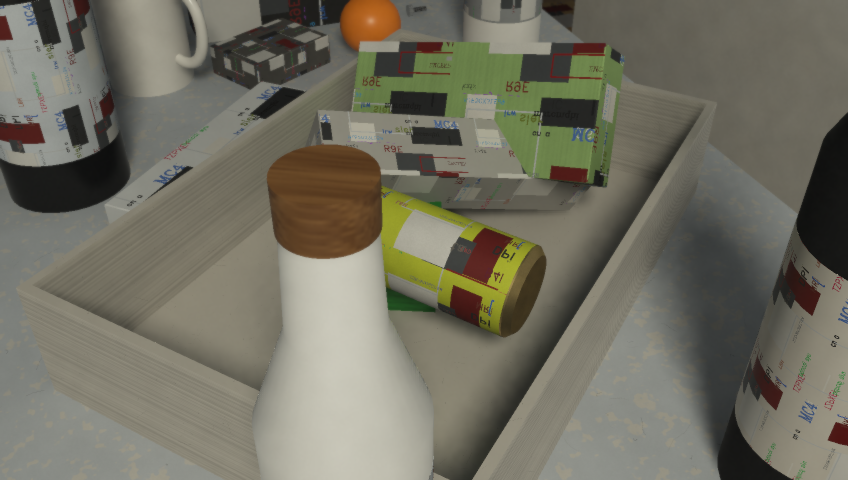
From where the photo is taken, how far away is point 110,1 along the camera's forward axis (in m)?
0.697

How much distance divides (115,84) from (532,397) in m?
0.549

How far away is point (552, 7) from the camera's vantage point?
130.28 inches

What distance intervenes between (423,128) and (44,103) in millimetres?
254

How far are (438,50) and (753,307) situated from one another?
27.1 cm

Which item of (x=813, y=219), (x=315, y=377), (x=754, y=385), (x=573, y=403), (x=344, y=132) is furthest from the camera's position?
(x=344, y=132)

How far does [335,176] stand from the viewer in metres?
0.219

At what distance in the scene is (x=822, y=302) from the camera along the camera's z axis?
0.324m

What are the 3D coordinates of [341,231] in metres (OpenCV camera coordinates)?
(-0.021, -0.002, 0.214)

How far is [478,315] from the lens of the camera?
435 mm

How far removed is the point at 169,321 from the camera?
0.508 meters

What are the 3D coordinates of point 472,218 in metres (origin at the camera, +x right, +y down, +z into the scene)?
(0.035, -0.015, 0.596)

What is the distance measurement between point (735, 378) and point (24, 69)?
1.575 feet

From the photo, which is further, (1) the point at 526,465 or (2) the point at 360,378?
(1) the point at 526,465

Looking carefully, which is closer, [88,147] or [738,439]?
[738,439]

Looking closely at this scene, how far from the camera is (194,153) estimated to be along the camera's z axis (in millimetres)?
599

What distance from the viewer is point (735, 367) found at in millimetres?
483
